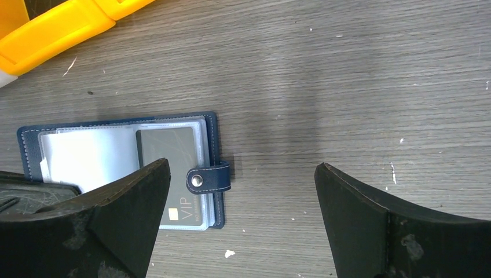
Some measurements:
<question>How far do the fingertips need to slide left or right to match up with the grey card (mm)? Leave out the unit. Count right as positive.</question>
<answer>-67</answer>
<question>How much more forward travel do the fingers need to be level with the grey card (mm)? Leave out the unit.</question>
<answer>57</answer>
